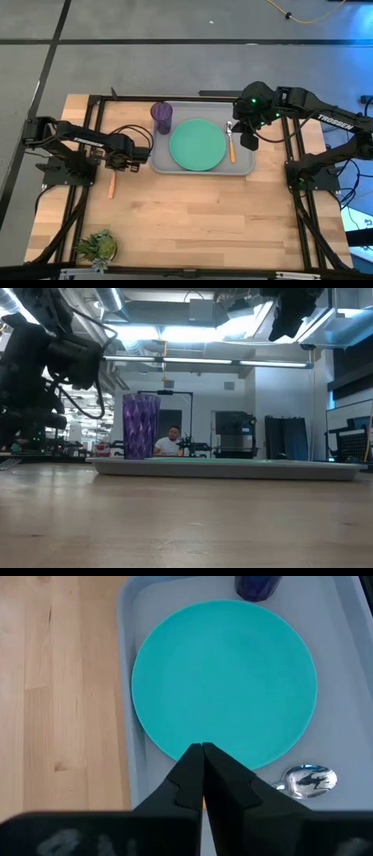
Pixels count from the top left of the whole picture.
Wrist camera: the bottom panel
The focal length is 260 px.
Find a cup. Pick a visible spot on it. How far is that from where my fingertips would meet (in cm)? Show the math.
Where the fingertips would meet: pixel (200, 755), depth ≈ 10.9 cm
Cup: pixel (258, 582), depth ≈ 35.9 cm
Ahead = object depth − fingertip depth = 35.9 − 10.9 = 25.0 cm
Right of the fingertips ≈ 10.6 cm
Down from the fingertips ≈ -19.9 cm
Total distance = √(ahead² + right² + down²) = √(25.0² + 10.6² + (-19.9)²) = 33.7 cm
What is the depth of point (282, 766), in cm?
33.8
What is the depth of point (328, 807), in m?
0.321
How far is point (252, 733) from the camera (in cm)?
34.4
